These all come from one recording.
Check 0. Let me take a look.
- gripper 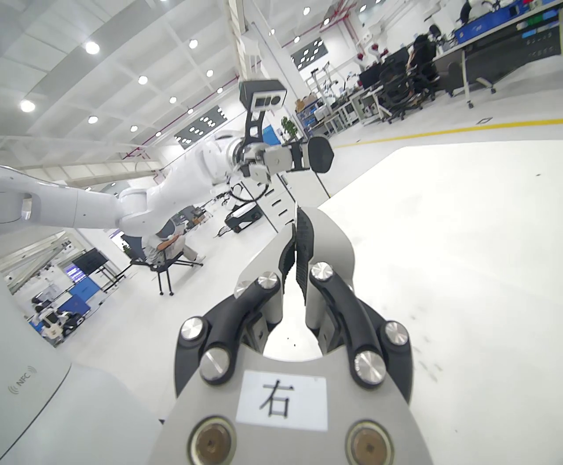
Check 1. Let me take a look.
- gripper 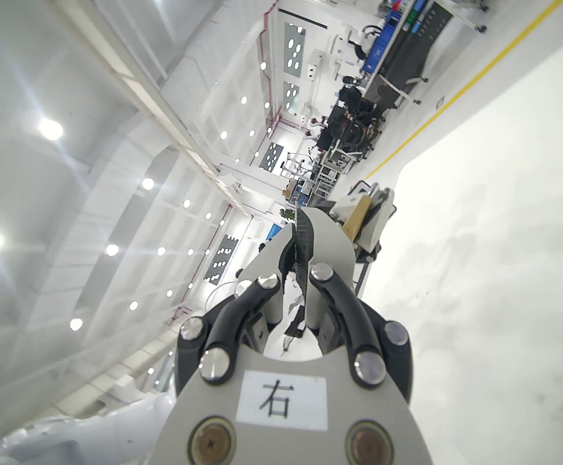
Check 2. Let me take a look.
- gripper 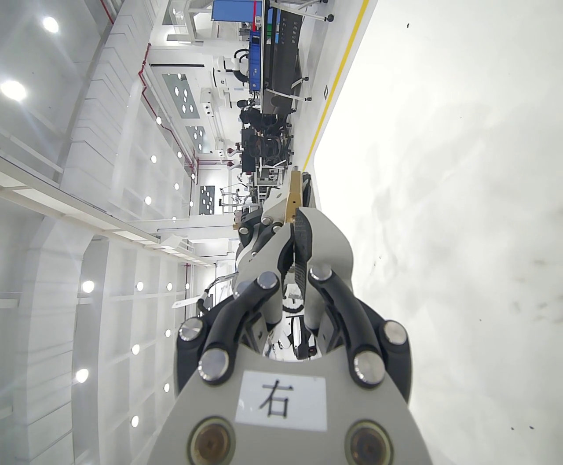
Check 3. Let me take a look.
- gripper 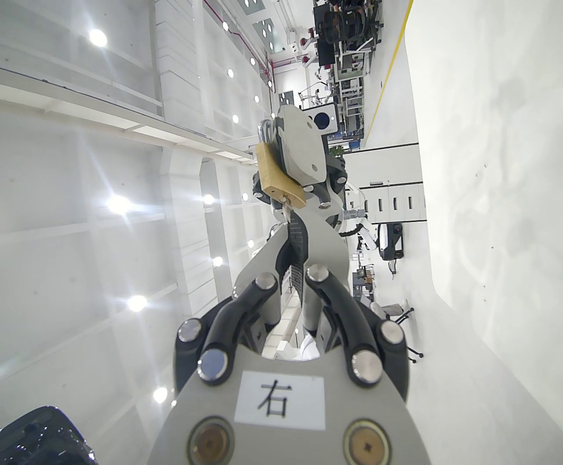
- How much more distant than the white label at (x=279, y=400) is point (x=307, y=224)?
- 60 millimetres
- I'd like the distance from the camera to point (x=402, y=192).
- 1474 millimetres
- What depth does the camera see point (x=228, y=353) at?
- 60 millimetres
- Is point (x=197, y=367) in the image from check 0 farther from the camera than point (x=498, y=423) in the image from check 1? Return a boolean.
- false
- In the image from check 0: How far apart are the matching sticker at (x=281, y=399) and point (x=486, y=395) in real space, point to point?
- 190 millimetres
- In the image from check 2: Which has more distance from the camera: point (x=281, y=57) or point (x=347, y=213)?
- point (x=281, y=57)
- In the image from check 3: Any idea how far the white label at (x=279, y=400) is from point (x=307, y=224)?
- 75 millimetres
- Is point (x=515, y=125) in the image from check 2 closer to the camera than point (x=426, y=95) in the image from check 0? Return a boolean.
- true
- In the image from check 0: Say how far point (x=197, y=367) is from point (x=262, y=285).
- 35 millimetres
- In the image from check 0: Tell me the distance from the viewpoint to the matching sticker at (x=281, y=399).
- 50 millimetres
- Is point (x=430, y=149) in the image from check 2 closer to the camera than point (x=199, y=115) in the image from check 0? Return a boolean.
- true
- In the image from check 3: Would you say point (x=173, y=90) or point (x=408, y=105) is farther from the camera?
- point (x=173, y=90)
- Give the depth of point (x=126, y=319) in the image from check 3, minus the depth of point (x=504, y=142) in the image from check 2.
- 2684 millimetres
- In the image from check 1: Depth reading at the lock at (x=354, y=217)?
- 169 millimetres
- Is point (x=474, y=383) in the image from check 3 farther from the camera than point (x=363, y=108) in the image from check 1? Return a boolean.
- false
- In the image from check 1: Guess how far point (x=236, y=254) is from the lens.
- 6664 millimetres
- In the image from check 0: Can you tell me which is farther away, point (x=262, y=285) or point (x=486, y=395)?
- point (x=486, y=395)
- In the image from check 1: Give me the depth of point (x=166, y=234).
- 4708 millimetres
